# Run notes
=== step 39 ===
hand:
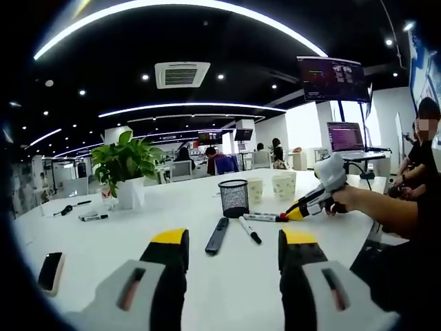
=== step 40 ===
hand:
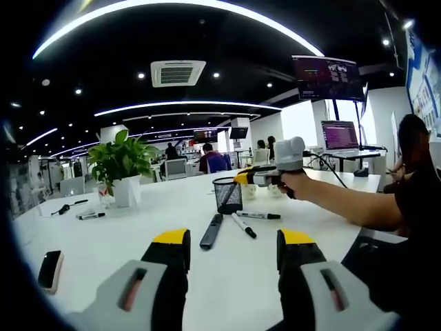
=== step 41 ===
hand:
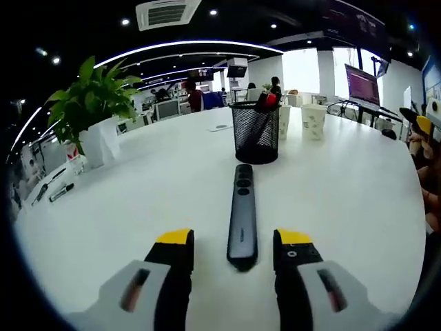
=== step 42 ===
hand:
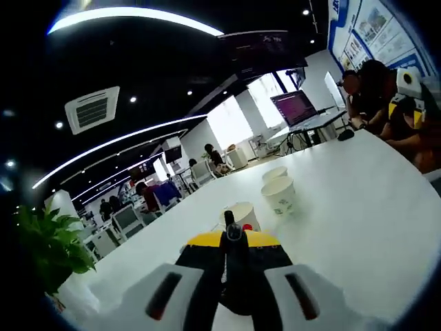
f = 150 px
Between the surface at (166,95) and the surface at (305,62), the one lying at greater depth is the surface at (166,95).
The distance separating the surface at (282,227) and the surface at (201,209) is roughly 0.45 meters.
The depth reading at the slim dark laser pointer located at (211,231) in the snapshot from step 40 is 0.31 meters.
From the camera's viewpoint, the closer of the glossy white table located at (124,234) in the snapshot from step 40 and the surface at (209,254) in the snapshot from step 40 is the surface at (209,254) in the snapshot from step 40.
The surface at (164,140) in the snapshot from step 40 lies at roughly 5.80 meters from the camera.
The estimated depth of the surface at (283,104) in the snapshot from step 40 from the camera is 5.09 meters.
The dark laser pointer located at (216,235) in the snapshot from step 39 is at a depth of 0.30 meters.
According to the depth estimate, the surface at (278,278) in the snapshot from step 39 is 0.16 meters from the camera.
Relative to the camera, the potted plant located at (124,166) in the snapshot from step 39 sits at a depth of 0.48 meters.
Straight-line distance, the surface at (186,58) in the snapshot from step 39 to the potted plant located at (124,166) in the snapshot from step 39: 2.64 meters.
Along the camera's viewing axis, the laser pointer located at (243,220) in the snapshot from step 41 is 0.13 meters out.
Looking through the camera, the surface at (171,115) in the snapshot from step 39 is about 5.14 meters away.
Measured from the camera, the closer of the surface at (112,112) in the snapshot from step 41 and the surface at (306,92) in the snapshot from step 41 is the surface at (112,112) in the snapshot from step 41.
